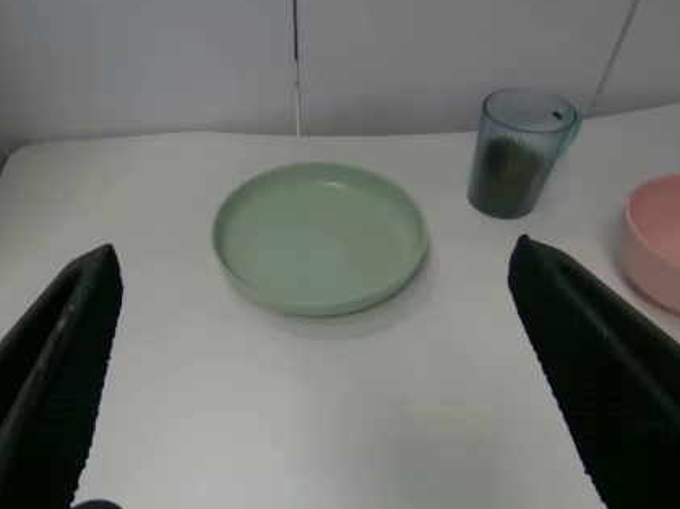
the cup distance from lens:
48.9 centimeters.
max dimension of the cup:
12.9 centimeters.
